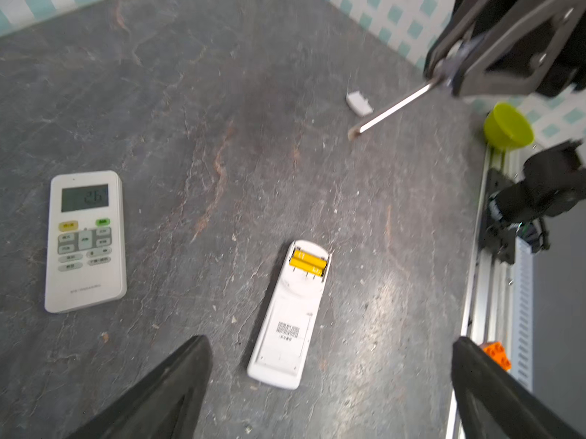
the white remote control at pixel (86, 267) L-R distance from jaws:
22.6 cm to the left
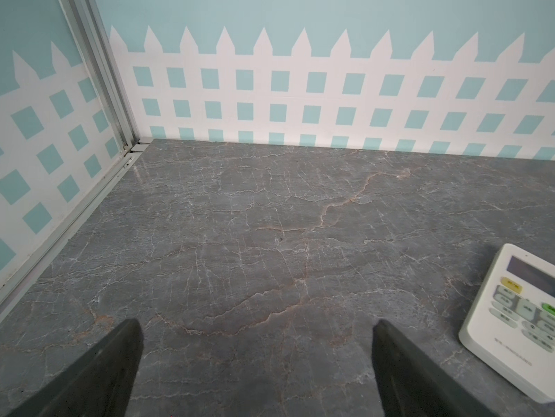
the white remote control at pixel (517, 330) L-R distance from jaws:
20.3 cm to the right
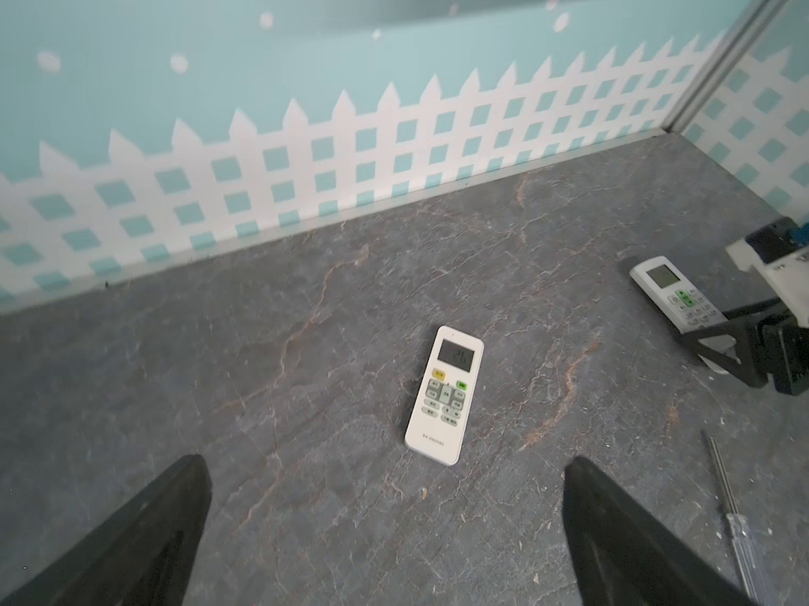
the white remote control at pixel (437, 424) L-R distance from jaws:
5.9 cm to the right
